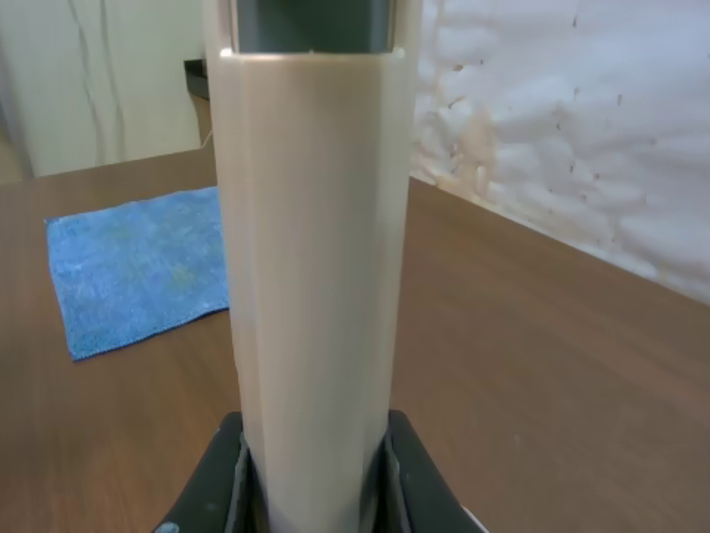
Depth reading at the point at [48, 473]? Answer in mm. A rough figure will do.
274 millimetres

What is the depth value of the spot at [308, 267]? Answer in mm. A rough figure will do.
60 millimetres

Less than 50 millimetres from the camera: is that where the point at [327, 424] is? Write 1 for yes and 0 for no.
0

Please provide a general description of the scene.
A tall, pale beige object with a dark panel near its top stands out in the foreground, between the dark fingers of a gripper. Behind it is a brown table with a blue cloth lying on it. A white, uneven wall with stained patches borders the table on the right.

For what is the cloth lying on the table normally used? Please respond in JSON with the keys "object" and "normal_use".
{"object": "cloth", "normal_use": "wiping and cleaning surfaces"}

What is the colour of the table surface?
The table surface is brown.

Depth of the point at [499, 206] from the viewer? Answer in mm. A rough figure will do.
616 millimetres

